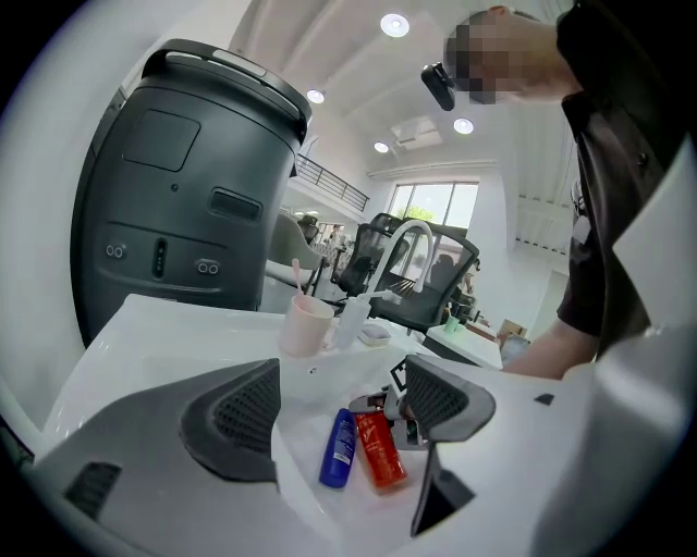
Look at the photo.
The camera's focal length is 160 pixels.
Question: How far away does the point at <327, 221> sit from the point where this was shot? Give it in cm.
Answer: Its depth is about 634.3 centimeters.

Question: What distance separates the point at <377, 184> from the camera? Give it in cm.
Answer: I'd estimate 642.0 centimeters.

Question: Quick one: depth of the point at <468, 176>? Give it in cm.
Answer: 370.1 centimeters from the camera.

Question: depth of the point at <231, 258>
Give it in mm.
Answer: 361 millimeters from the camera.

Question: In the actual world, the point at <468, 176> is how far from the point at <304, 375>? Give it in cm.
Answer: About 598.3 centimeters.

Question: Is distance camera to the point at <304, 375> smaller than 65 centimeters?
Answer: Yes.

